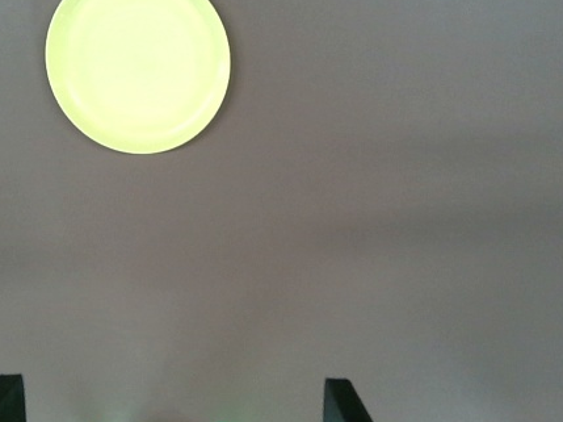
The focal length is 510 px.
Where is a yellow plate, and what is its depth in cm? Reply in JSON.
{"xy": [138, 51], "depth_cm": 51.9}
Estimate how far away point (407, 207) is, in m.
0.578
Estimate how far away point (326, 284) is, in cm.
61.1
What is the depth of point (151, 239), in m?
0.592
